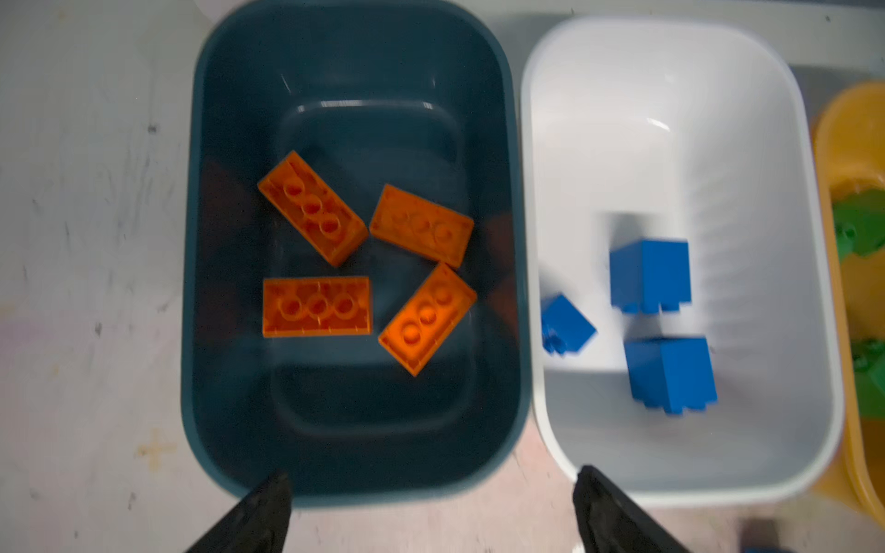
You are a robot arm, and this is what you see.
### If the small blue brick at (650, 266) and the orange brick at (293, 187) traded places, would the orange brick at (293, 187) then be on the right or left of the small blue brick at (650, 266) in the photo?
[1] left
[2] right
[2]

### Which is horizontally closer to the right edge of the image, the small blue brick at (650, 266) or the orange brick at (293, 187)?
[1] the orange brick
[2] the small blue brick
[2]

